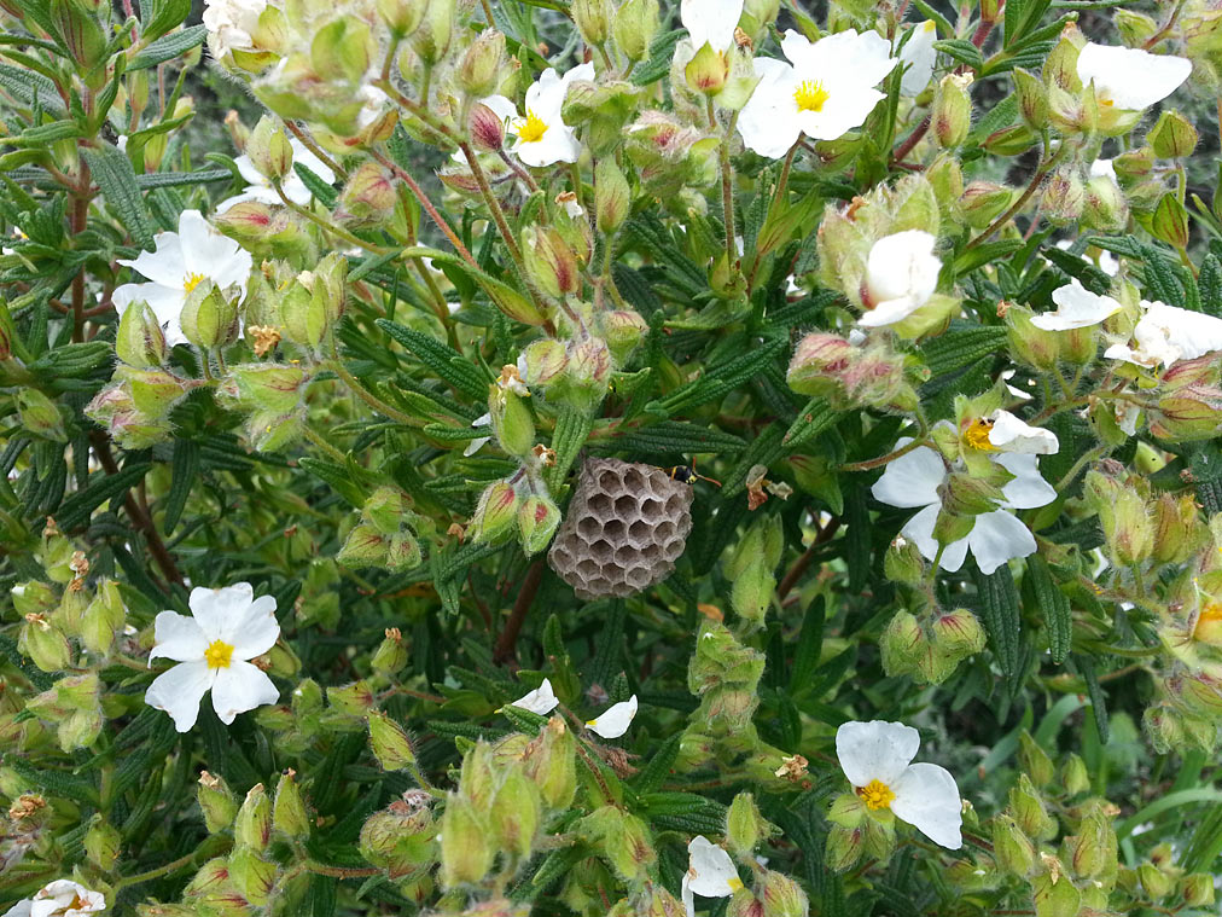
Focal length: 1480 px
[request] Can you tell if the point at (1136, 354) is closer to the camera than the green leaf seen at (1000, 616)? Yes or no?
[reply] Yes.
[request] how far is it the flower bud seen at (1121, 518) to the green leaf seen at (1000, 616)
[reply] 0.043 metres.
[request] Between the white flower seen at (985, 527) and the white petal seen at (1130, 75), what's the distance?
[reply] 0.090 metres.
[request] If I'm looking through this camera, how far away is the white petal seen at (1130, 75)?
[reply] 0.278 metres.
